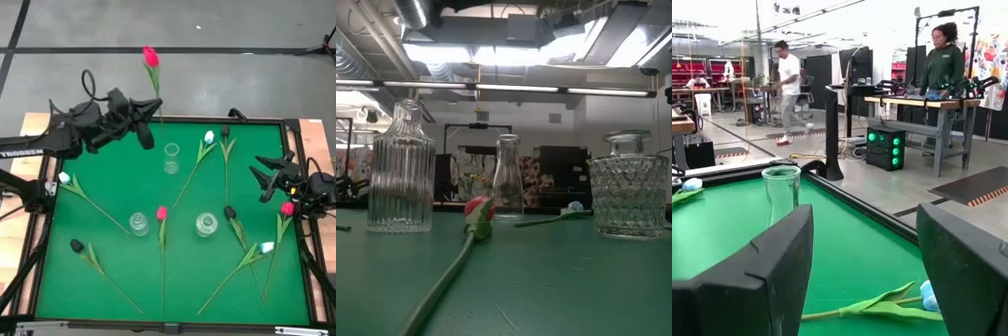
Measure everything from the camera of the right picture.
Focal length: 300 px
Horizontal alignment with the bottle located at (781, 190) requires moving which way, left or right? left
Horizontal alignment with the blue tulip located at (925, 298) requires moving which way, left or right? right
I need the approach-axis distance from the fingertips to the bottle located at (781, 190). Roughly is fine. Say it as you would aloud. two hundred eighteen millimetres
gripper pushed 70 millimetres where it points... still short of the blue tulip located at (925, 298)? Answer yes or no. yes
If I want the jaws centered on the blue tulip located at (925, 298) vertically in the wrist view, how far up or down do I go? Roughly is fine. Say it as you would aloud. one hundred eighty-nine millimetres down
